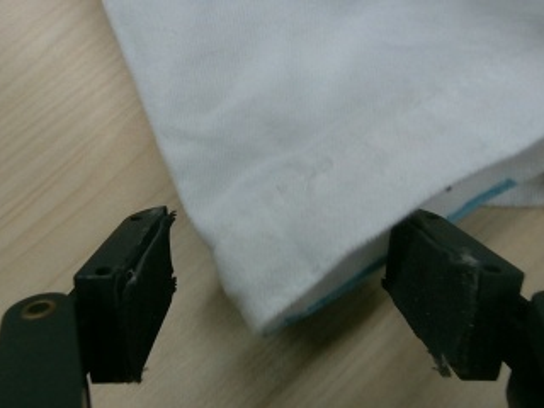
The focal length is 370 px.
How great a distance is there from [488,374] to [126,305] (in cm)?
6.9

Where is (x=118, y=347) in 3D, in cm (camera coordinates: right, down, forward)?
(-2.9, 2.7, 6.8)

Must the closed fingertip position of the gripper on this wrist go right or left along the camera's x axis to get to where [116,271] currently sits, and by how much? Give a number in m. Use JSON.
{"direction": "left", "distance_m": 0.032}

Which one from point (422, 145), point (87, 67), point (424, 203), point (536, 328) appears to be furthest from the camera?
point (87, 67)

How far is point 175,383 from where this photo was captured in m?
0.115

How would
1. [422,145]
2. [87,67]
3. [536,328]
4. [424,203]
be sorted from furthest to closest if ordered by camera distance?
1. [87,67]
2. [422,145]
3. [424,203]
4. [536,328]

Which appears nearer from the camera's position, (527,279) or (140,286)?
(140,286)

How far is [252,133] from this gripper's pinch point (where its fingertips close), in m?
0.034

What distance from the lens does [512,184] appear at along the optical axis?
0.390ft

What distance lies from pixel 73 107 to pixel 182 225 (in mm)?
85

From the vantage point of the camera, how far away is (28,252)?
140 mm

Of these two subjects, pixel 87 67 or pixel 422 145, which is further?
pixel 87 67

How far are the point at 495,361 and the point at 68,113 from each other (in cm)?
18.1

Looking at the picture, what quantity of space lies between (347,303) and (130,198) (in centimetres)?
9.0

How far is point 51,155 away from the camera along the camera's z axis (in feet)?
0.515

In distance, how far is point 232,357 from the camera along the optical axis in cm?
11.6

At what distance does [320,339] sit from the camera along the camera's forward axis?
0.114 meters

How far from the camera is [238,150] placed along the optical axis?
0.399 ft

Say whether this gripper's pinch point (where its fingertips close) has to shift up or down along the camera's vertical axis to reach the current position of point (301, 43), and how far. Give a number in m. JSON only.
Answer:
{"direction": "up", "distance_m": 0.072}

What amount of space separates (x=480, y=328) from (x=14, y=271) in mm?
154

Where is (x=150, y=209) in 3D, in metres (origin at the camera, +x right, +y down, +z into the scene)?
(-0.031, 0.002, 0.093)

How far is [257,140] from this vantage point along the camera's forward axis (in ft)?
0.397

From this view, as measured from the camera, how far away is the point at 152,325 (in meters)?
0.080

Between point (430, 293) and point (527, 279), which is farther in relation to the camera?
point (527, 279)

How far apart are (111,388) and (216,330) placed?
0.129 ft

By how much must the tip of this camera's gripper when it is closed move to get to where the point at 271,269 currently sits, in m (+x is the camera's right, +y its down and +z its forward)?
(-0.004, 0.012, -0.006)

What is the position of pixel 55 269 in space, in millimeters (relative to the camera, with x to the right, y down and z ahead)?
(-82, 25, 135)
